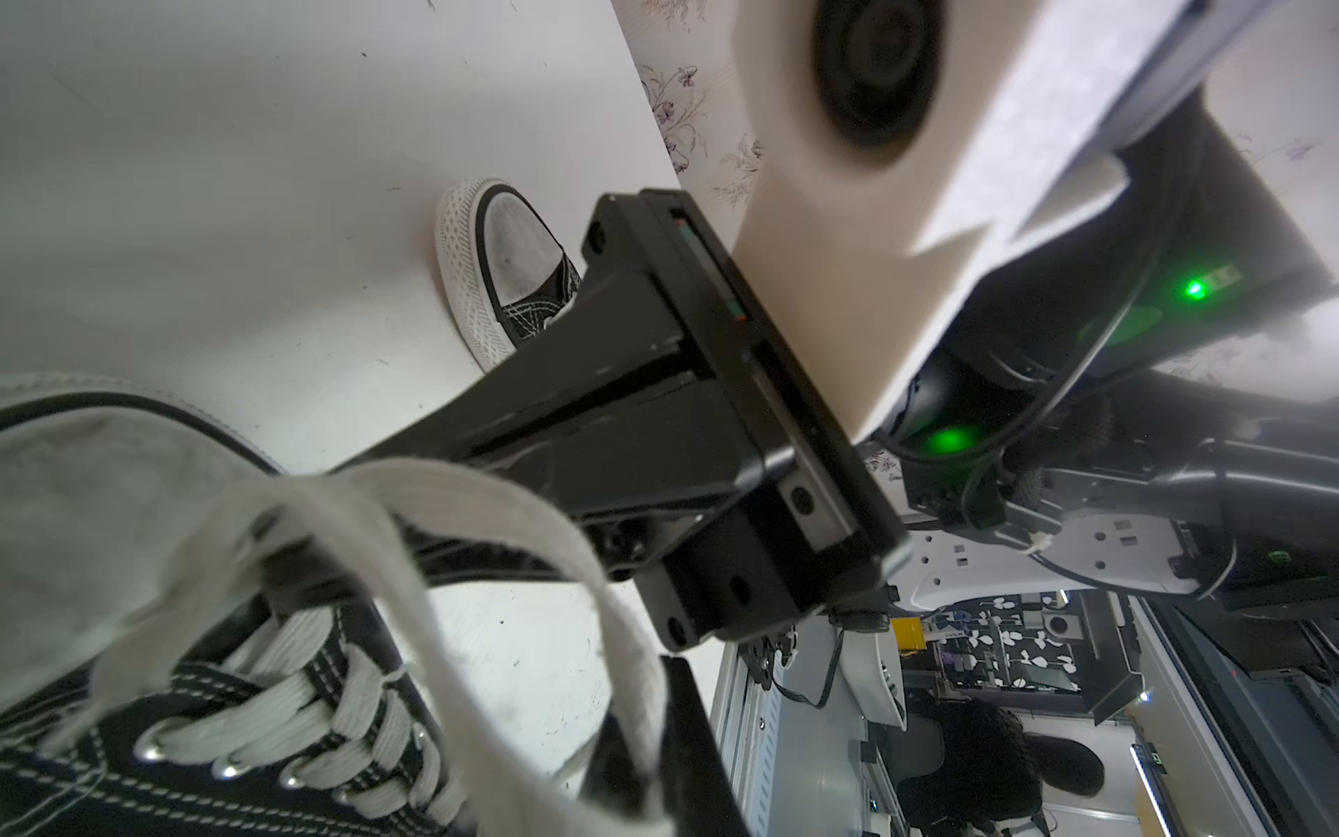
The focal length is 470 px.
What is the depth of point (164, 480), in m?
0.109
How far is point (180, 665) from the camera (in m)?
0.106
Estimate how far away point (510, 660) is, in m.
0.228
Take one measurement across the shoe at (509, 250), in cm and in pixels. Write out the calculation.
Physical span ≈ 6.5 cm
Edges: (447, 296), (545, 225)
Span in the image = √((545 - 447)² + (296 - 225)²) = 121 px
